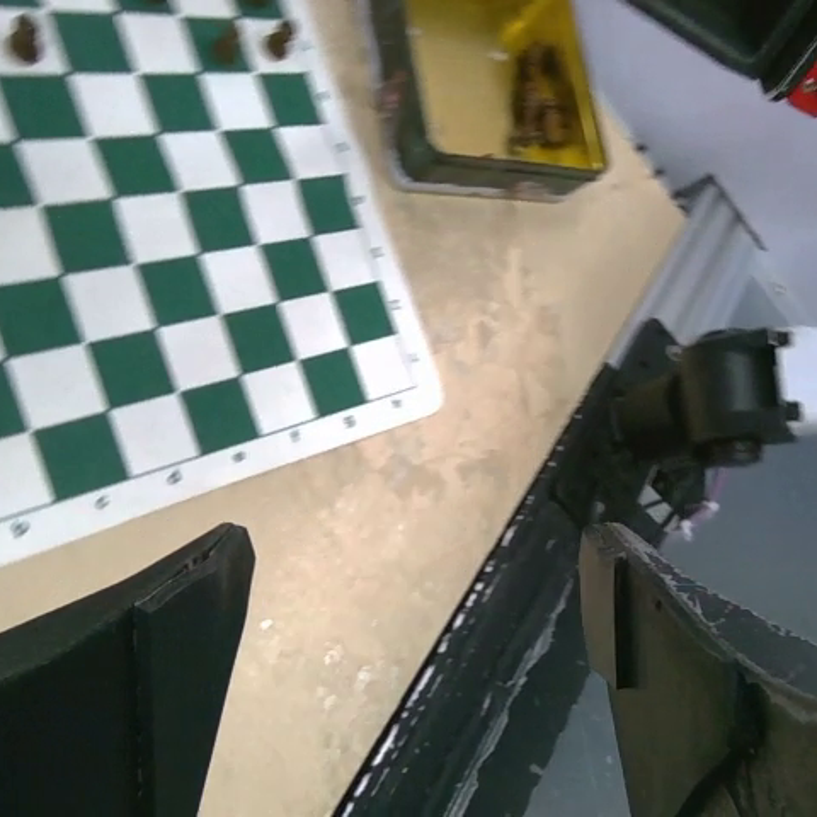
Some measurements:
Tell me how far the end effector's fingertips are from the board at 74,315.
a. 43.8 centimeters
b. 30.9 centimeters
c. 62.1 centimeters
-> b
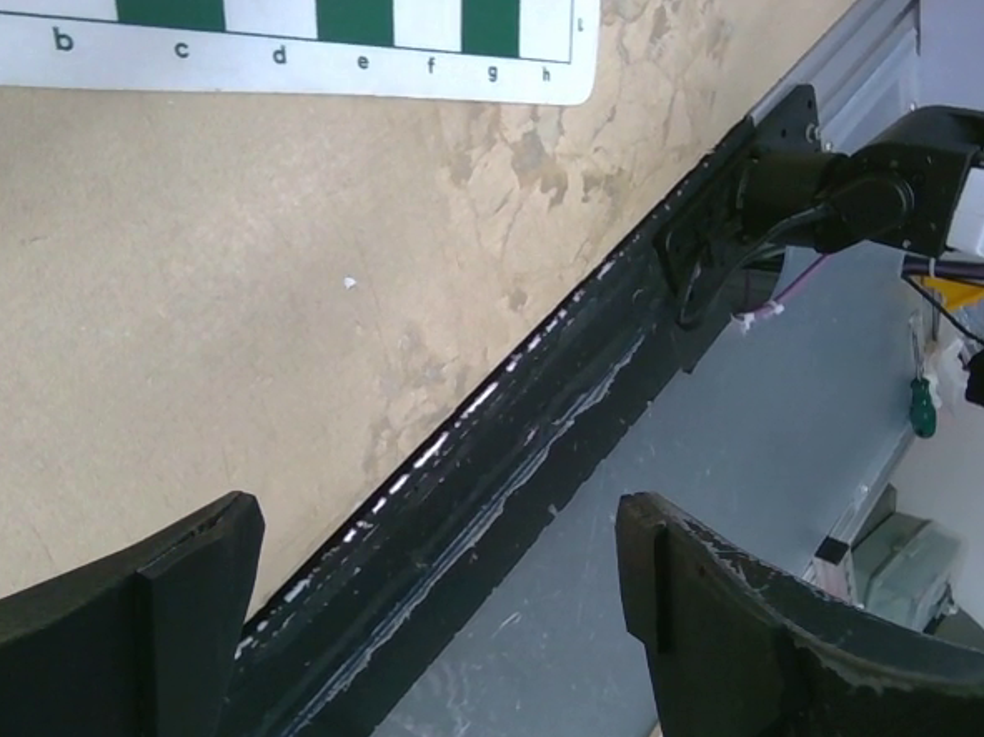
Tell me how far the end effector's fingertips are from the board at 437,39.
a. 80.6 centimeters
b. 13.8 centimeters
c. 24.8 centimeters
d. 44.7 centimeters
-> c
